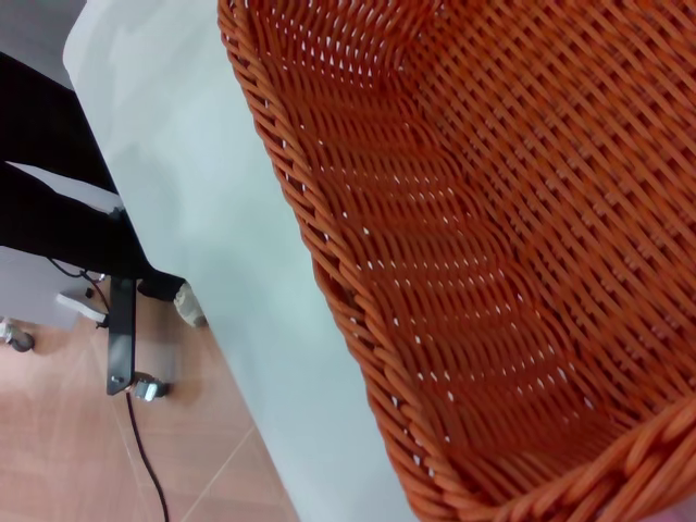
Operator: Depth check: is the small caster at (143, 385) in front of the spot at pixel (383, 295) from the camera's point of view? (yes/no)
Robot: no
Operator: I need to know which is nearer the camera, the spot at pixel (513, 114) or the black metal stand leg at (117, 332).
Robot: the spot at pixel (513, 114)
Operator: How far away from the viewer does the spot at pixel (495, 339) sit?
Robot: 0.8 ft
